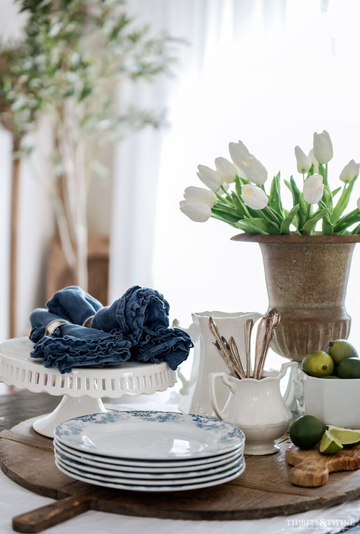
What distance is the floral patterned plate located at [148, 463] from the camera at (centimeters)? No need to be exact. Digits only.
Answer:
110
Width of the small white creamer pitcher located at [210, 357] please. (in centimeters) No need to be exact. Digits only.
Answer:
13
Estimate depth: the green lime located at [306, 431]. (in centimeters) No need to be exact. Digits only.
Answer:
127
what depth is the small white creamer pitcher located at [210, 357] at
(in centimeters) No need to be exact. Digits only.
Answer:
143
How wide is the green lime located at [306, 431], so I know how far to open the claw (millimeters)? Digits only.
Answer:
49
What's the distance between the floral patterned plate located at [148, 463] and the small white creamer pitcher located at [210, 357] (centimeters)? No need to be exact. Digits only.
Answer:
36
